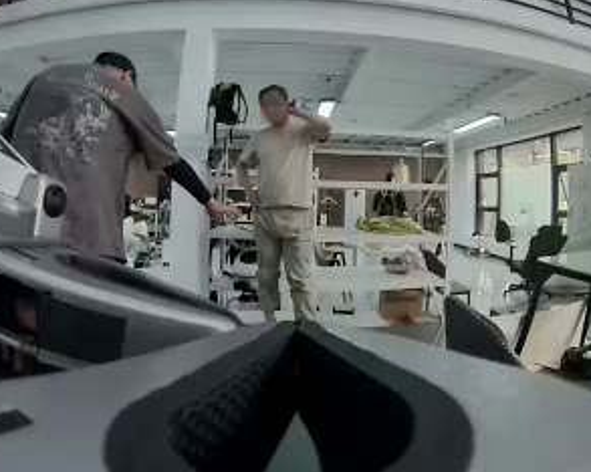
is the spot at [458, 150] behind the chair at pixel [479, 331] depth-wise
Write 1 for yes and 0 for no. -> 1
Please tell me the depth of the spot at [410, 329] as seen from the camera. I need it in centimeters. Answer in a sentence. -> From the lens, the spot at [410, 329] is about 245.3 cm away.
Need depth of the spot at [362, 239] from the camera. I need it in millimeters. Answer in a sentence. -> The z-distance from the camera to the spot at [362, 239] is 2486 mm.
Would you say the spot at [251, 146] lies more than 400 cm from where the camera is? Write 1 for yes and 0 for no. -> 0
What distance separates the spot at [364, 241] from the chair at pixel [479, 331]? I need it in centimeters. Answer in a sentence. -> As the crow flies, the spot at [364, 241] to the chair at pixel [479, 331] is 188.0 cm.
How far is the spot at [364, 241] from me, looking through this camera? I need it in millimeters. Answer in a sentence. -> The camera sees the spot at [364, 241] at a depth of 2490 mm.
